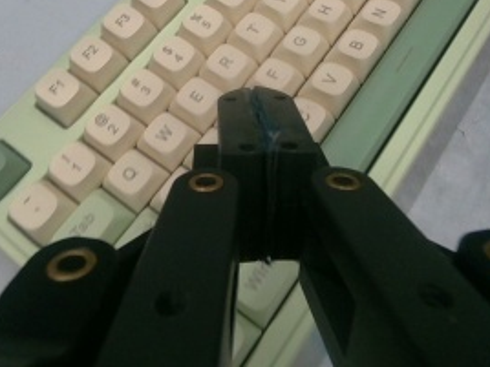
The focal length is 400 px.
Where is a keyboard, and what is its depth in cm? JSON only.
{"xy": [339, 15], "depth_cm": 15.9}
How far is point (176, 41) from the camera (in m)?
0.16
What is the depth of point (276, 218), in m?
0.09
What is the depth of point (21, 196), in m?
0.14
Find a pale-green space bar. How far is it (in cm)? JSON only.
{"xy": [366, 125], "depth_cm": 13.9}
